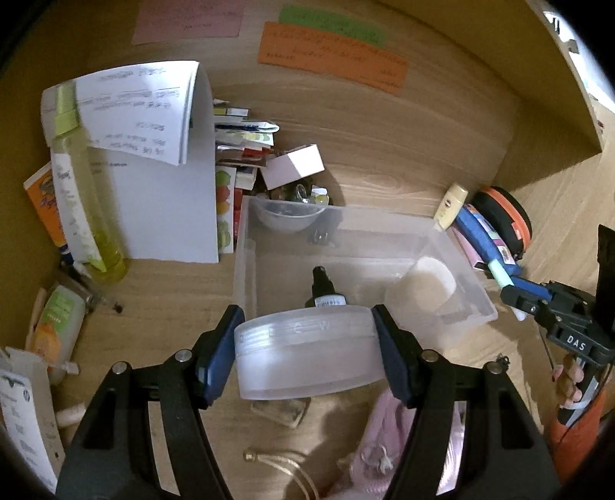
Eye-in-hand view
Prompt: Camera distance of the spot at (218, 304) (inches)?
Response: 8.8

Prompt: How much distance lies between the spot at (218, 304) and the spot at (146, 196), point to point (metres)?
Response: 0.131

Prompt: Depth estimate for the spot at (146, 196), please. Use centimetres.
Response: 18.9

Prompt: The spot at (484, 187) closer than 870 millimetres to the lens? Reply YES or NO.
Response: YES

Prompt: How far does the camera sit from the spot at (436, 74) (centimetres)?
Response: 24.9

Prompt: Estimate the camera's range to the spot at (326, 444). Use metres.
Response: 0.143

